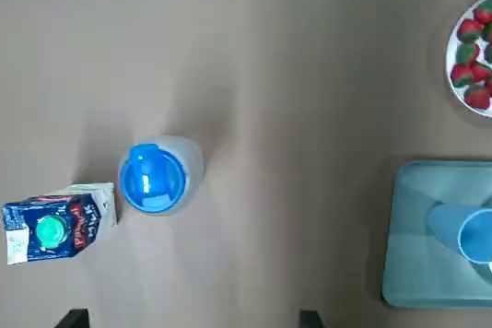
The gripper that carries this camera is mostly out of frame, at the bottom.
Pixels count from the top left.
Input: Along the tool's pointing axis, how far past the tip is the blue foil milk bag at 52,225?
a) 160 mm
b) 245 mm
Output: b
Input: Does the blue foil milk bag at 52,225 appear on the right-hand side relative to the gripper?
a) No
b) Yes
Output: a
